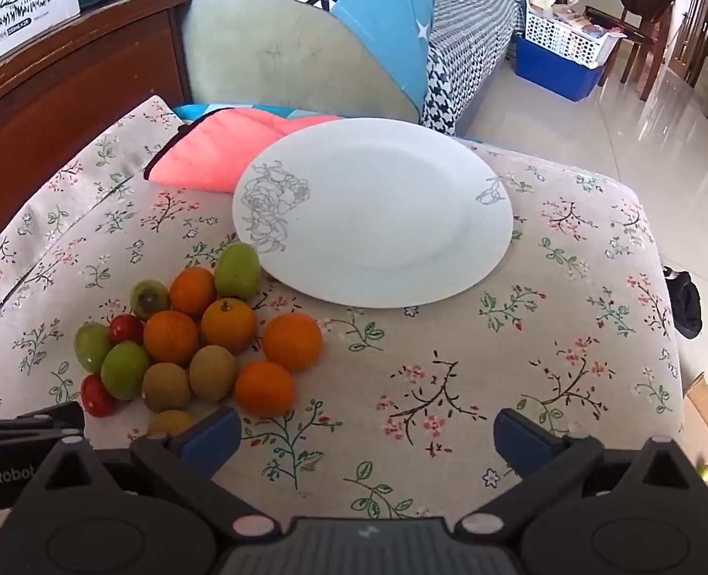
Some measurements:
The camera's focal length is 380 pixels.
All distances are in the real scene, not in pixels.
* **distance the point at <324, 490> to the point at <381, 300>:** 110 millimetres
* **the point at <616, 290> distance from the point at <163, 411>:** 317 millimetres
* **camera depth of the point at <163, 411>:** 174 millimetres
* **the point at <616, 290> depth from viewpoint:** 252 millimetres
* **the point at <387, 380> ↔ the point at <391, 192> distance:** 157 millimetres
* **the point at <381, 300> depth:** 224 millimetres
